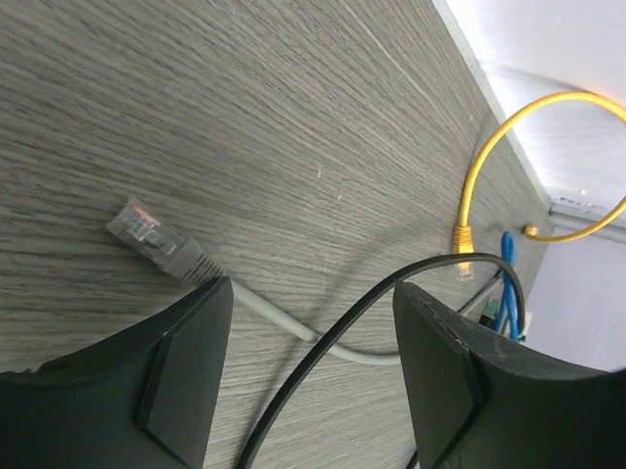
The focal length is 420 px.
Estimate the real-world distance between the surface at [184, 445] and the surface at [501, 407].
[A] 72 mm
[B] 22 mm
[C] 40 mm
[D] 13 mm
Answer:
A
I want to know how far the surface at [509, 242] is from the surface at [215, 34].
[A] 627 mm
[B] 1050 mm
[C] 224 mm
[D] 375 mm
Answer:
D
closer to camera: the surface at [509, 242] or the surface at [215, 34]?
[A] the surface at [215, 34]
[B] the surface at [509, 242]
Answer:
A
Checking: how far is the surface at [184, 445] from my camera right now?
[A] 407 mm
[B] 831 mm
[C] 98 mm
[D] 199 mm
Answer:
C
